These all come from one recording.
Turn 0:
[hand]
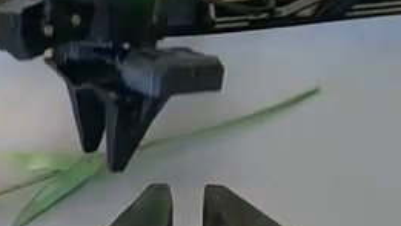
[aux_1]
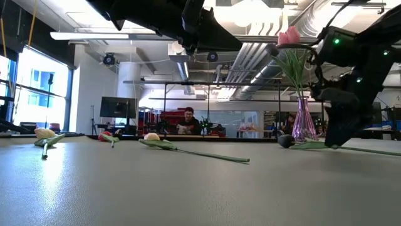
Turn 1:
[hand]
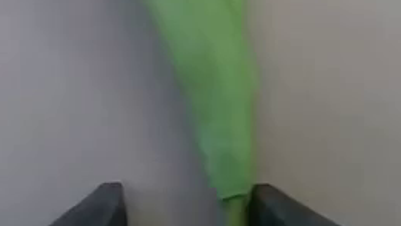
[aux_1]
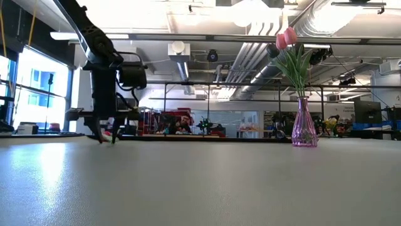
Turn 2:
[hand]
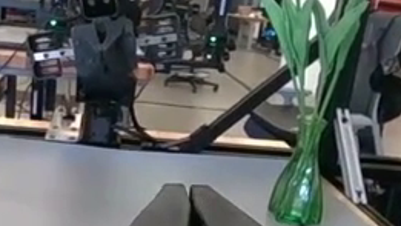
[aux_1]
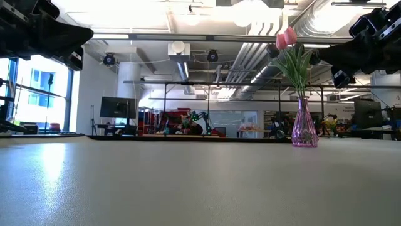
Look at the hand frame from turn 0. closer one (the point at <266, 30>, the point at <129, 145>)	point at <129, 145>
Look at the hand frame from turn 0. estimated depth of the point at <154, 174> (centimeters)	36.4
